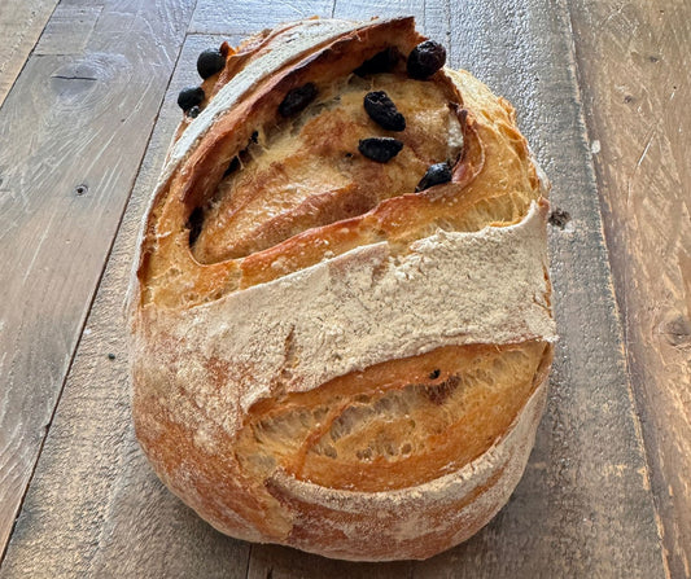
- the loaf of bread at (342, 294) width: 17.1 cm
- distance camera to the loaf of bread at (342, 294): 44.1 cm
